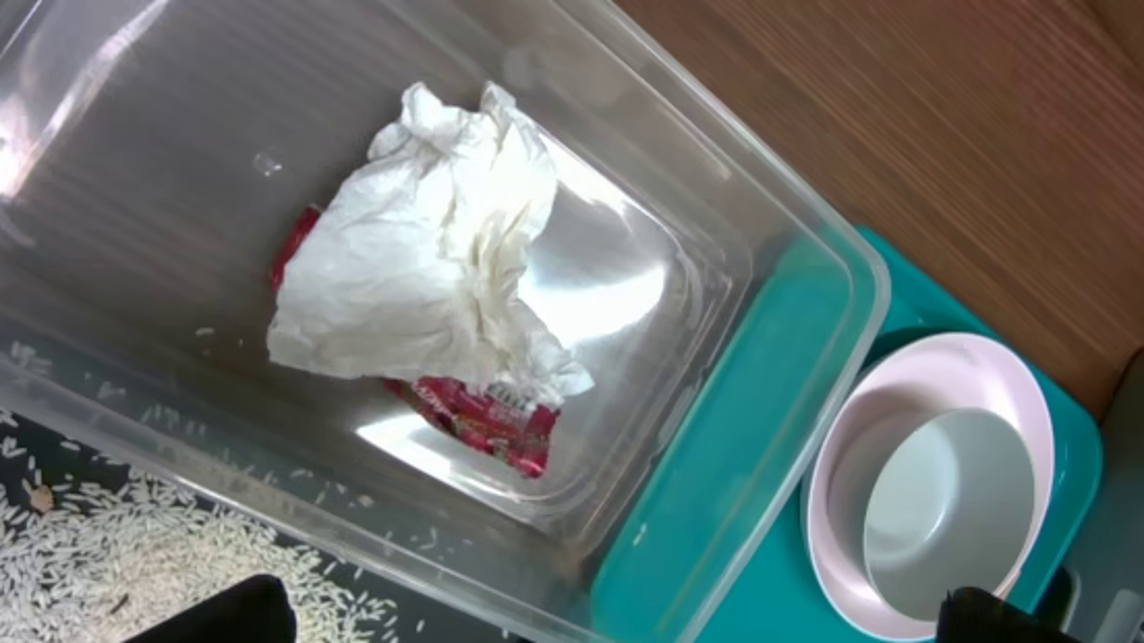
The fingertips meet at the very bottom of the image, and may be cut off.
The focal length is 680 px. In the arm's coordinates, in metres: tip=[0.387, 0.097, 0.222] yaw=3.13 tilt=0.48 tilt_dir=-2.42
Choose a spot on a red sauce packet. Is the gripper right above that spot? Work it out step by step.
Red sauce packet: pixel (502, 424)
Going straight down, the gripper lands at: (446, 395)
Offset right in the image ≈ 0.023 m
Offset up in the image ≈ -0.014 m
Image right, in the arm's axes = (cos(yaw), sin(yaw)) = (cos(3.13), sin(3.13)) = (-1.000, 0.012)
Image up, in the arm's axes = (-sin(yaw), cos(yaw)) = (-0.012, -1.000)
Move = offset right * image right + offset up * image up = 0.023 * (-1.000, 0.012) + (-0.014) * (-0.012, -1.000) = (-0.023, 0.014) m
New position = tip + move = (0.387, 0.097) + (-0.023, 0.014) = (0.364, 0.111) m
Distance to move = sqrt((-0.023)^2 + 0.014^2) = 0.027 m
Lined up (within 0.02 m)? 0.027 >= 0.02, so no
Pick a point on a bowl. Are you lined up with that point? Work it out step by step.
Bowl: pixel (950, 515)
Going straight down, the gripper lands at: (446, 395)
Offset right in the image ≈ 0.301 m
Offset up in the image ≈ -0.095 m
Image right, in the arm's axes = (cos(yaw), sin(yaw)) = (cos(3.13), sin(3.13)) = (-1.000, 0.012)
Image up, in the arm's axes = (-sin(yaw), cos(yaw)) = (-0.012, -1.000)
Move = offset right * image right + offset up * image up = 0.301 * (-1.000, 0.012) + (-0.095) * (-0.012, -1.000) = (-0.300, 0.099) m
New position = tip + move = (0.387, 0.097) + (-0.300, 0.099) = (0.087, 0.196) m
Distance to move = sqrt((-0.300)^2 + 0.099^2) = 0.316 m
Lined up (within 0.02 m)? 0.316 >= 0.02, so no
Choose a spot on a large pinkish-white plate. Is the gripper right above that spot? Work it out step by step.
Large pinkish-white plate: pixel (954, 372)
Going straight down, the gripper lands at: (446, 395)
Offset right in the image ≈ 0.295 m
Offset up in the image ≈ -0.006 m, ignoring height (the point only appears above the landing spot because of the viewpoint)
Image right, in the arm's axes = (cos(yaw), sin(yaw)) = (cos(3.13), sin(3.13)) = (-1.000, 0.012)
Image up, in the arm's axes = (-sin(yaw), cos(yaw)) = (-0.012, -1.000)
Move = offset right * image right + offset up * image up = 0.295 * (-1.000, 0.012) + (-0.006) * (-0.012, -1.000) = (-0.295, 0.010) m
New position = tip + move = (0.387, 0.097) + (-0.295, 0.010) = (0.092, 0.107) m
Distance to move = sqrt((-0.295)^2 + 0.010^2) = 0.295 m
Lined up (within 0.02 m)? 0.295 >= 0.02, so no
